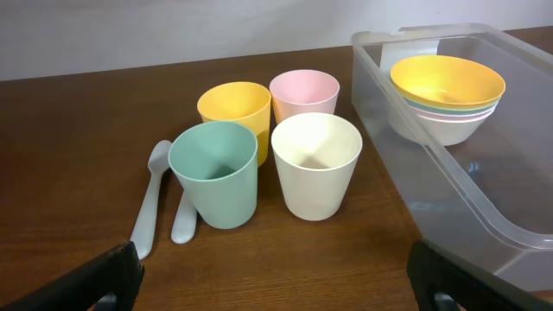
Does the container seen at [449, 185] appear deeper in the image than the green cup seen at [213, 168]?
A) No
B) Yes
A)
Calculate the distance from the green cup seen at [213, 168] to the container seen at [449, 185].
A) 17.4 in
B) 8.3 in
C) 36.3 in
B)
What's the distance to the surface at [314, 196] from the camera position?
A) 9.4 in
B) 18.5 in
A)
